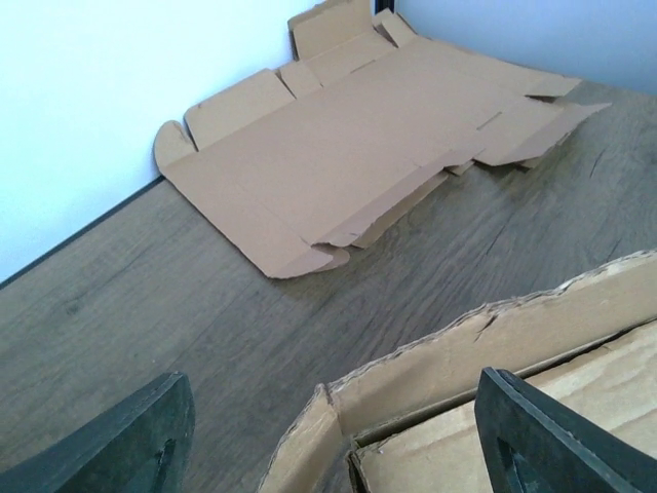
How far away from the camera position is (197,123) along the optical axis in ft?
1.874

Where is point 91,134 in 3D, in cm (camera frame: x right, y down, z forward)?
(-28.9, -13.9, 47.8)

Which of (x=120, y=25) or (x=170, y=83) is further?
(x=170, y=83)

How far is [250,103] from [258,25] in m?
0.119

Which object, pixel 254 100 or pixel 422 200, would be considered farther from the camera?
pixel 254 100

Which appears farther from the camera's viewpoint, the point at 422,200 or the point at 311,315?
the point at 422,200

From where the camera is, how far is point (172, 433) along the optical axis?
0.081m

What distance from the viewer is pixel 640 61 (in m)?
0.620

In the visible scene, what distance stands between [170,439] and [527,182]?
1.660 feet

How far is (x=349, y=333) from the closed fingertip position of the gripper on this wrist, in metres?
0.283

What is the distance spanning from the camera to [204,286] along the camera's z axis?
1.385ft

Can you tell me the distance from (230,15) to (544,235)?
504 millimetres

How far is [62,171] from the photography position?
0.468 meters

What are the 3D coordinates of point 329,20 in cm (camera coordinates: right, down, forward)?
(-0.6, -39.2, 68.0)

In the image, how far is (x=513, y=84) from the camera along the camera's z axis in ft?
2.057

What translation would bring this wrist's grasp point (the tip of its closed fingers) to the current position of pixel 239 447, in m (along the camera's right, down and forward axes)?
(-0.074, 0.121, 0.220)

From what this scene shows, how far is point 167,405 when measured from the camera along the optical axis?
0.260 ft

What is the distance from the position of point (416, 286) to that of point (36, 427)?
36.0 cm

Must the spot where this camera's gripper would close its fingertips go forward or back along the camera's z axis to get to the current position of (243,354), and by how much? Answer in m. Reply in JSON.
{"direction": "forward", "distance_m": 0.272}

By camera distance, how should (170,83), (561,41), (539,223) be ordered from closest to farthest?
(539,223) → (170,83) → (561,41)

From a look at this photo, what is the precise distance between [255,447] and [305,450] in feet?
0.807

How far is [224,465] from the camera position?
30.8 centimetres

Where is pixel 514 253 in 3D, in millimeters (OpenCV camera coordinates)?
(192, 3, 422)

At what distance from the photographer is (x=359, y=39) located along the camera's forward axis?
0.733 meters

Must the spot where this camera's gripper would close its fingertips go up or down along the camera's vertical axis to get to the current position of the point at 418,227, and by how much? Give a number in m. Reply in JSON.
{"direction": "up", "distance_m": 0.060}

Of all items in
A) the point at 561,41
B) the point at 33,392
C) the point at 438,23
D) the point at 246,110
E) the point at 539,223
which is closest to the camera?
the point at 33,392

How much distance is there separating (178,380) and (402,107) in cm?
59.6
